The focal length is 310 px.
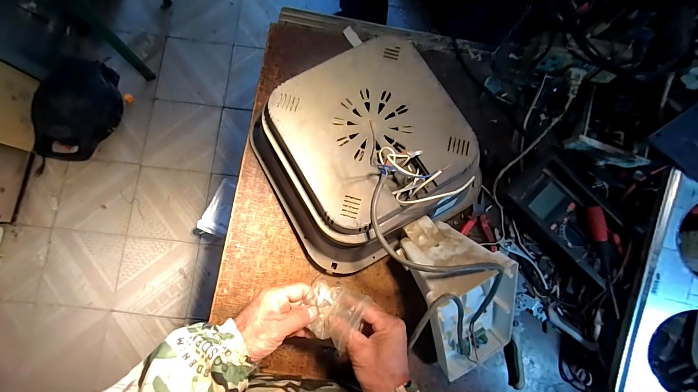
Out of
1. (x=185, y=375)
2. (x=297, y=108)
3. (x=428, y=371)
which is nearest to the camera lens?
(x=185, y=375)

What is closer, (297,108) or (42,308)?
(297,108)

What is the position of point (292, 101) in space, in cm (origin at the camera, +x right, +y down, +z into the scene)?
(-7.4, -12.6, 41.4)

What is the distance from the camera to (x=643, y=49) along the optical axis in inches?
18.16

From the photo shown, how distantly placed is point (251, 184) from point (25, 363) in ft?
4.345

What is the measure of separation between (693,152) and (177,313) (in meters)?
1.454

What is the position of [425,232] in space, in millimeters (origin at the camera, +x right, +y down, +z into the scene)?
(110, 53, 448)

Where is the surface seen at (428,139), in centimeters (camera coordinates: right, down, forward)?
(10.4, -7.4, 41.1)

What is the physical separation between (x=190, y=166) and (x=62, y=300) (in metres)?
0.669

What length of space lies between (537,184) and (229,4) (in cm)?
148.1

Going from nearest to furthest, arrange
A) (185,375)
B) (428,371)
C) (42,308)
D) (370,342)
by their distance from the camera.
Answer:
(185,375), (370,342), (428,371), (42,308)

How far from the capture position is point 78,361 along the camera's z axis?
1.138 m

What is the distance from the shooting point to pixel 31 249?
115.8 cm

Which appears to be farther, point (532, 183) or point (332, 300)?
point (532, 183)

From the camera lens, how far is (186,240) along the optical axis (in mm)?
1241

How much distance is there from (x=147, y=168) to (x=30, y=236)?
473mm

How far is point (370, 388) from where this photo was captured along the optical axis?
1.104 ft

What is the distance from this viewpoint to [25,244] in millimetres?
1159

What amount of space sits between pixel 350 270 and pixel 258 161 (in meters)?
0.236

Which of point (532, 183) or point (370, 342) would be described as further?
point (532, 183)

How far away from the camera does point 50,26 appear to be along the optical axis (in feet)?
4.018

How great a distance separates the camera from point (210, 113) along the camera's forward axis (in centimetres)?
132.1

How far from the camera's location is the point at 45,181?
1.194 meters
